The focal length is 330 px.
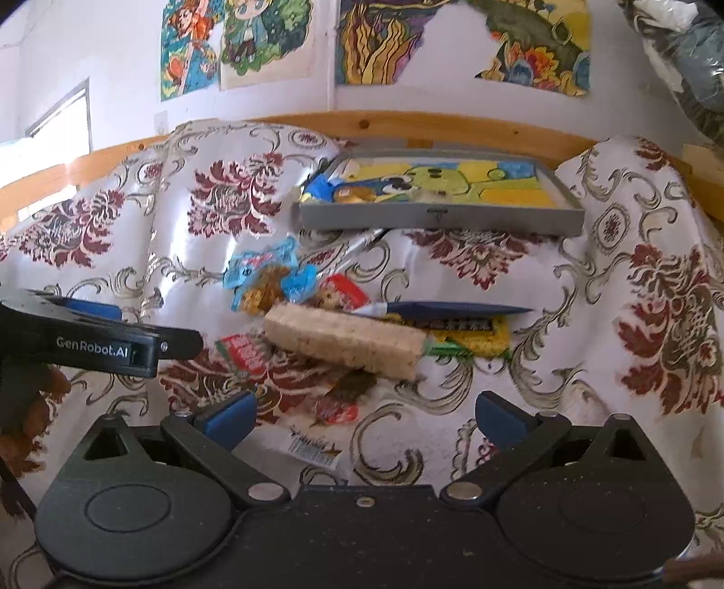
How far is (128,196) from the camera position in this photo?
1.332ft

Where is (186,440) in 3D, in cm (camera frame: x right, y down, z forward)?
(-4.4, 3.1, 7.0)

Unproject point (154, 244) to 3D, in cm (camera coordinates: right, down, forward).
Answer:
(-24.7, -8.0, 33.6)

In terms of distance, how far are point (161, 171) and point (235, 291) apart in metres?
0.269

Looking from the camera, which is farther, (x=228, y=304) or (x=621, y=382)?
(x=228, y=304)

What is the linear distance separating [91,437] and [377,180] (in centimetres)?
53.6

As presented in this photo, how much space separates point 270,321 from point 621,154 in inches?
19.90

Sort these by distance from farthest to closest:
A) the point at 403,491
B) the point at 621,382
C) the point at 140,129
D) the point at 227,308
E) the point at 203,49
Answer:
1. the point at 140,129
2. the point at 203,49
3. the point at 227,308
4. the point at 621,382
5. the point at 403,491

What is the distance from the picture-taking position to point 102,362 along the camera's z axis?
4.32 inches

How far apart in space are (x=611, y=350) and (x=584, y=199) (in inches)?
10.60

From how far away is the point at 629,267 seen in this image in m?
0.246

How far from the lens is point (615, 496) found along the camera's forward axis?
0.147ft

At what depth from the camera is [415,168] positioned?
552 millimetres

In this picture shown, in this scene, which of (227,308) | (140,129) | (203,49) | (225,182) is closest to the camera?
(227,308)

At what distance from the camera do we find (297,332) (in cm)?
25.8

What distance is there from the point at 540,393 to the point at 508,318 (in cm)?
9.5

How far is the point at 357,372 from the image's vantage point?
10.16 inches

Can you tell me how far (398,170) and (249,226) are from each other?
10.99 inches

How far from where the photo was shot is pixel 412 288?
33.5 centimetres

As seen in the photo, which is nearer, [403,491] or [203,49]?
[403,491]

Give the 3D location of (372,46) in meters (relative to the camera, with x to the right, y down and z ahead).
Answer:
(0.014, -0.545, 0.537)

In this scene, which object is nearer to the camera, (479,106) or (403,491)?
(403,491)

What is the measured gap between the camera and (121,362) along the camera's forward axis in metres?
0.117
